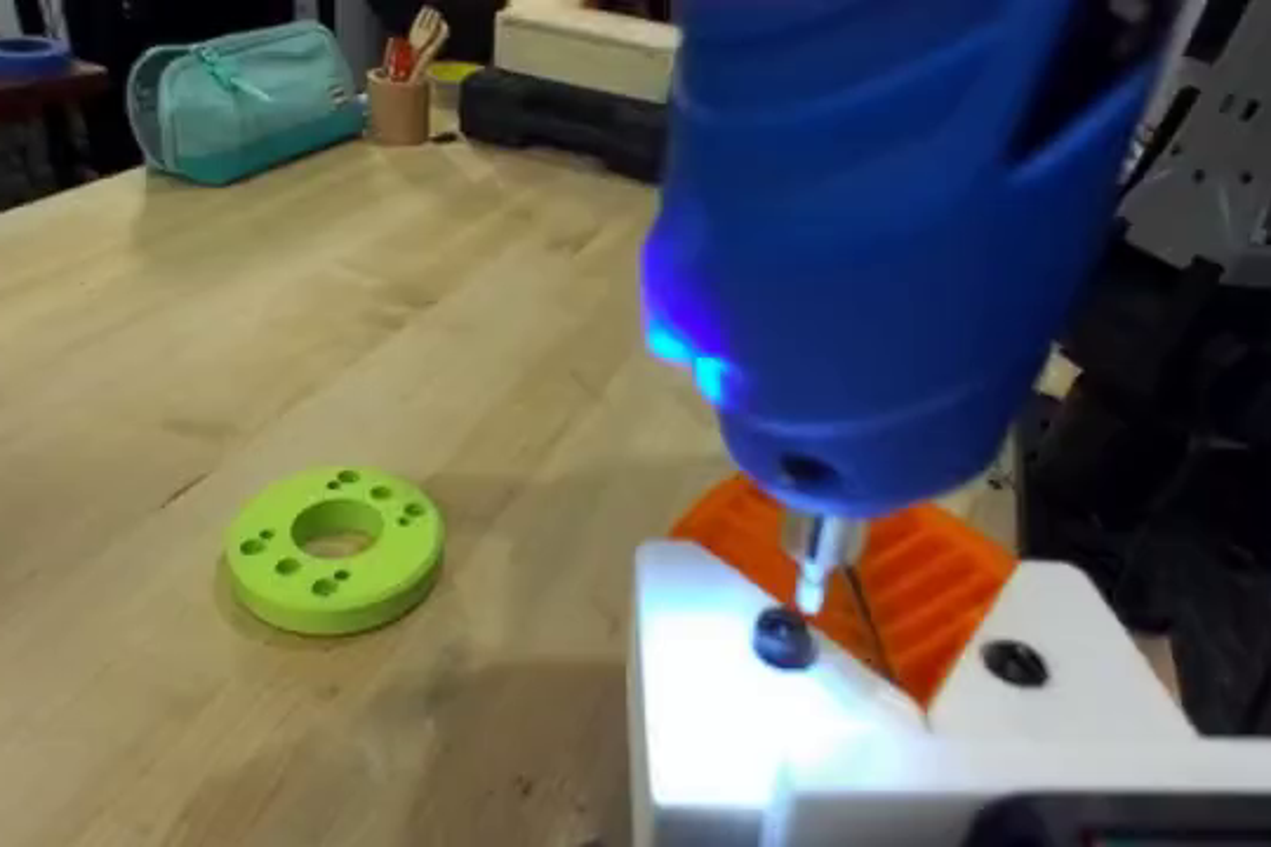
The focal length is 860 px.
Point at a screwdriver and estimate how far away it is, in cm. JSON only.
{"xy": [888, 212], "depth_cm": 9.4}
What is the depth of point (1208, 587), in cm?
153.7
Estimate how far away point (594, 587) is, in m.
0.38
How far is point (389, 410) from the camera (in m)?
0.47
